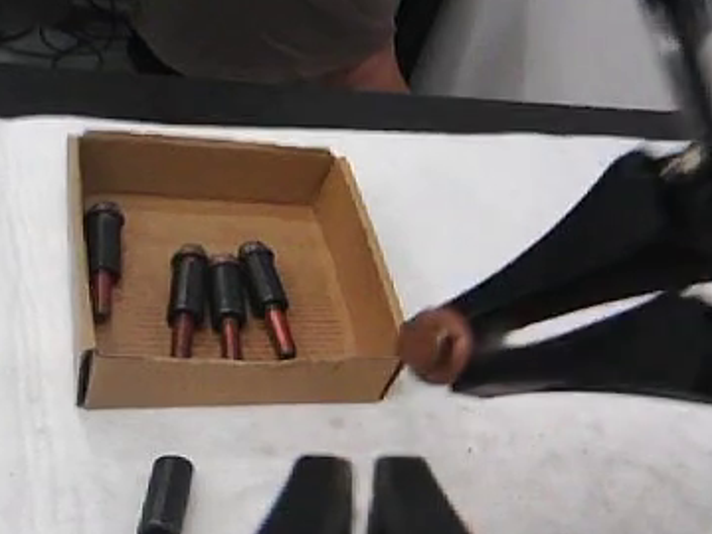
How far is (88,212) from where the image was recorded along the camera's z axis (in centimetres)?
50.3

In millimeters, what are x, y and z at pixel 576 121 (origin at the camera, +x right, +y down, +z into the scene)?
(172, -113, 761)

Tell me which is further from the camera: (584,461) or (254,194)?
(254,194)

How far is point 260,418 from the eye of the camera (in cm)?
45.7

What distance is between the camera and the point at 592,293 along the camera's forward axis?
0.227 m

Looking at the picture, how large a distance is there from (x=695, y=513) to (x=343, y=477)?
17.14 inches

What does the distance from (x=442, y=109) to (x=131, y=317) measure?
0.326m

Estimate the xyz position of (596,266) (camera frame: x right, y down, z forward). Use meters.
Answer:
(0.053, 0.000, 0.216)

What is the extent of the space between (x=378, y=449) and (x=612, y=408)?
0.146 m

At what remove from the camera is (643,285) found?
22.5cm

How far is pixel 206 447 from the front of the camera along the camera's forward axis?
1.432 ft

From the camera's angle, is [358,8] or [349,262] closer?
[349,262]

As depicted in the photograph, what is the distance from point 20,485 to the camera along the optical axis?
0.396 metres

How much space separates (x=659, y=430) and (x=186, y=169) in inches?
11.61

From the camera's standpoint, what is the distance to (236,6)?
3.285 ft

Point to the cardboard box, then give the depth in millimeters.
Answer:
(238, 378), 440 millimeters

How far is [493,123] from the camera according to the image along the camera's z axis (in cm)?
72.2

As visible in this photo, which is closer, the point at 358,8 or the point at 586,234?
the point at 586,234
